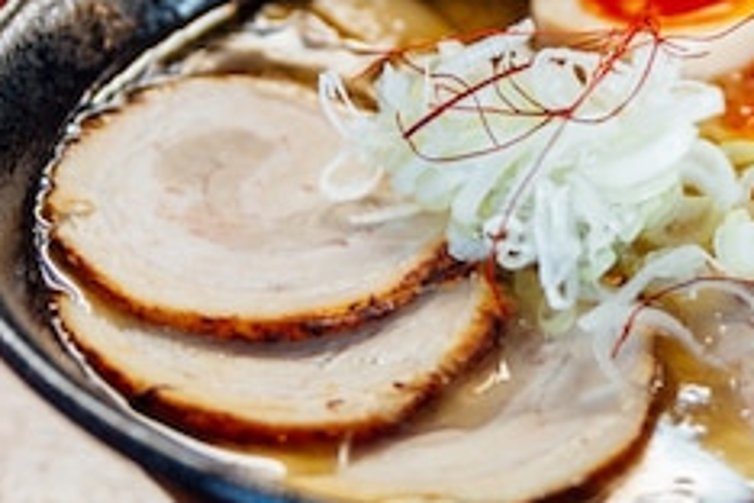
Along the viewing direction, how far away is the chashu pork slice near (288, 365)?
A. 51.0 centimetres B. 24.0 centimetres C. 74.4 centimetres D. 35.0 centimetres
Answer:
A.
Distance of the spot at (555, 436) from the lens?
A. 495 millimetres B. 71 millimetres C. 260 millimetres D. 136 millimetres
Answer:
A.
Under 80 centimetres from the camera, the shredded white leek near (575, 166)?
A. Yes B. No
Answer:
A.
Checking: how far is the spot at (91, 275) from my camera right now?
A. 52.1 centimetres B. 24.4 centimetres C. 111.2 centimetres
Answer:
A.
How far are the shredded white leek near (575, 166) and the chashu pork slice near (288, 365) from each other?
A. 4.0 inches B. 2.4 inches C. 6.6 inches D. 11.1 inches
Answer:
B.
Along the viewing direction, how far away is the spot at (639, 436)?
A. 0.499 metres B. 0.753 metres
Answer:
A.
